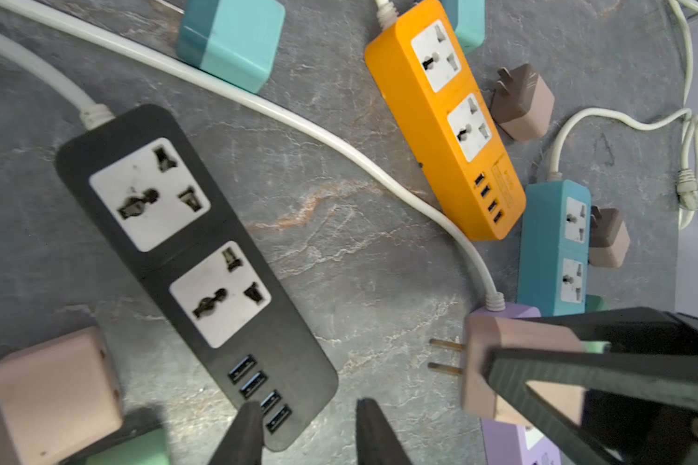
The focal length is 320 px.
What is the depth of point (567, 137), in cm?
32.8
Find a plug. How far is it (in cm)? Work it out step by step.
Location: (523, 102)
Edge pixels: (494, 96), (553, 108)
Apparent size = √((553 − 494)² + (108 − 96)²) = 60 px
Actual size ≈ 5.0 cm
Depth = focal length × actual size ÷ apparent size = 320 × 5.0 ÷ 60 = 26.7 cm
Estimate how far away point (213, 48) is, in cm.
14.8
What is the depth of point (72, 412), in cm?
12.2
